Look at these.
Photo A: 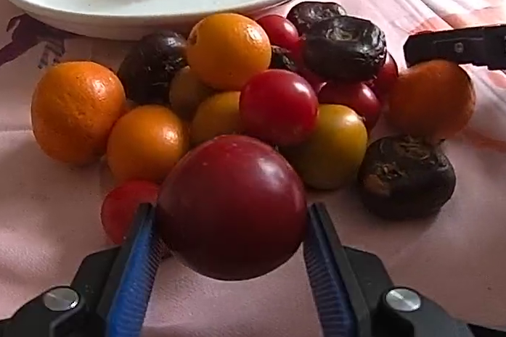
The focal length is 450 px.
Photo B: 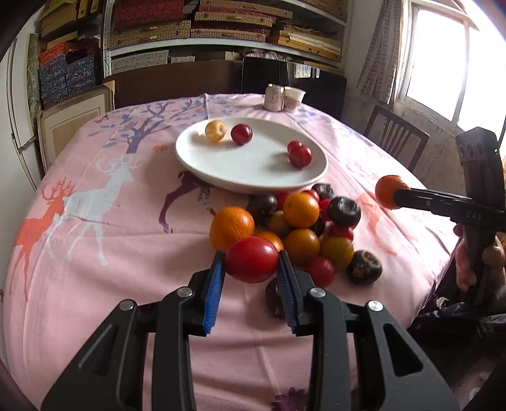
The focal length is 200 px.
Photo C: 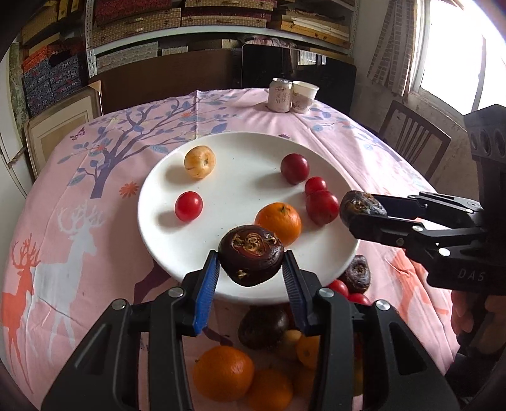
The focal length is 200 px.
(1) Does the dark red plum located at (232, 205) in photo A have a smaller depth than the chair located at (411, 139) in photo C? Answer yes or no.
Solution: yes
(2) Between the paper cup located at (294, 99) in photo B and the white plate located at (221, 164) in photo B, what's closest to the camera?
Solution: the white plate
